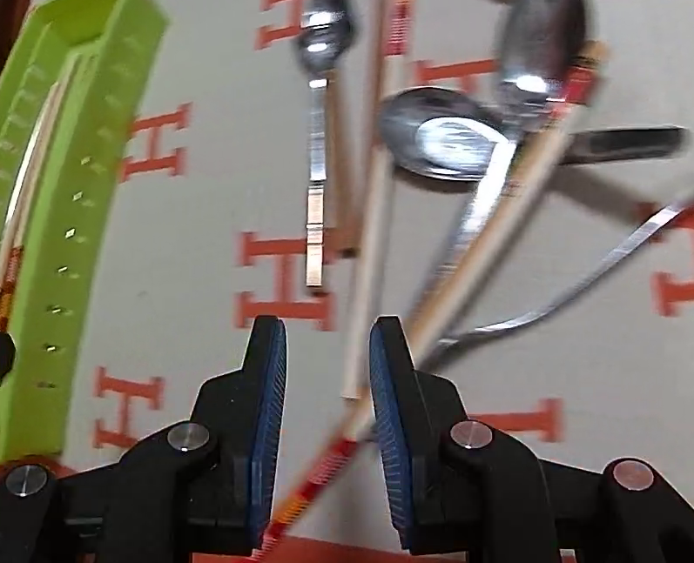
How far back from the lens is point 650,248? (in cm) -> 18.0 cm
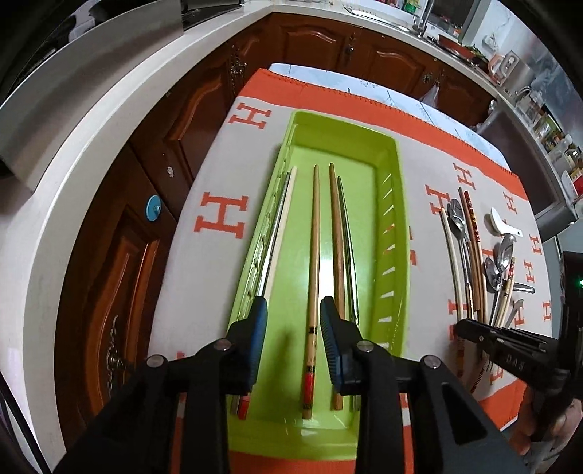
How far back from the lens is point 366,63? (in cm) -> 65.7 cm
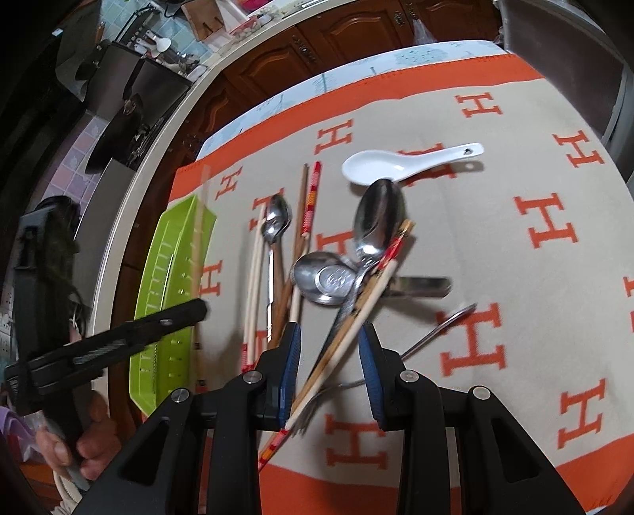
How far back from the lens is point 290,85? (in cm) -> 76.4 cm
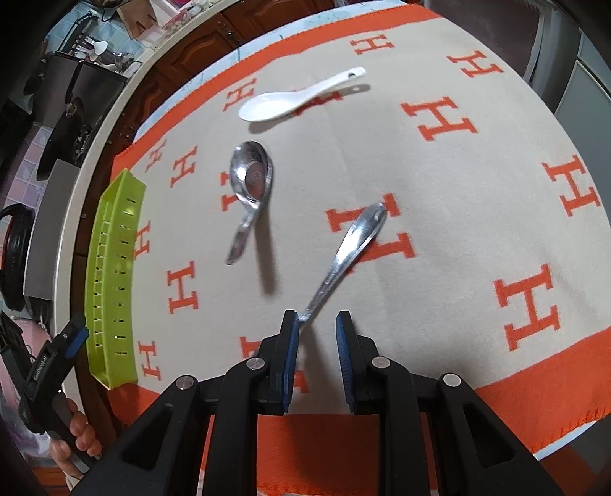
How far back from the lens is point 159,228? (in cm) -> 23.0 cm
